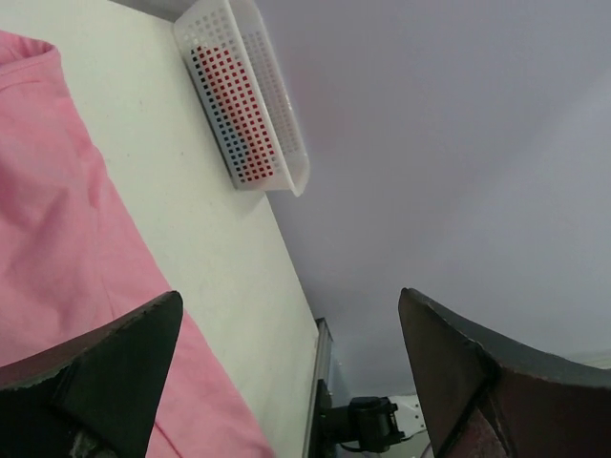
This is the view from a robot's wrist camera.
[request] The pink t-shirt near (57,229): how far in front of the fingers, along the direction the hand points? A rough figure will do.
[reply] 94mm
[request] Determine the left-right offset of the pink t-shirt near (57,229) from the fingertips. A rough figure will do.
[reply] left by 169mm
